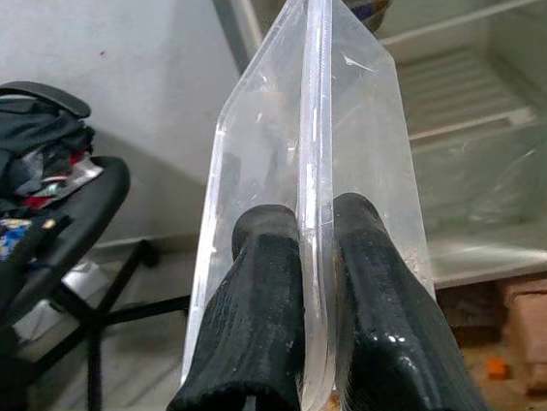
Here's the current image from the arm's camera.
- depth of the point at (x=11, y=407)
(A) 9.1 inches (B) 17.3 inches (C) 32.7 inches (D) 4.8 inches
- (C) 32.7 inches
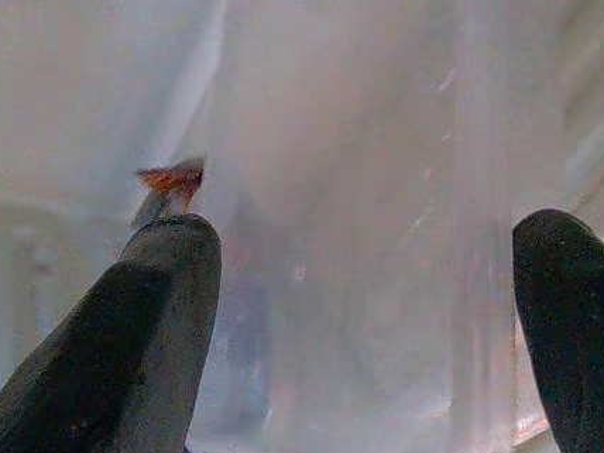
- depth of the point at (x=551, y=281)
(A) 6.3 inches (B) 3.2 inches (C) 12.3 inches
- (B) 3.2 inches
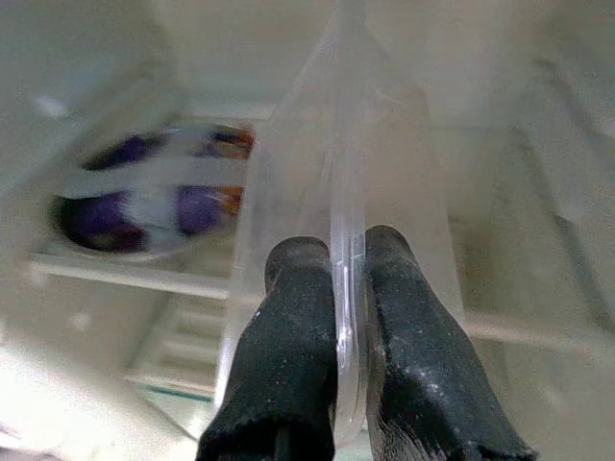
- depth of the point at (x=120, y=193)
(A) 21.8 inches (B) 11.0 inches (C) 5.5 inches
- (B) 11.0 inches
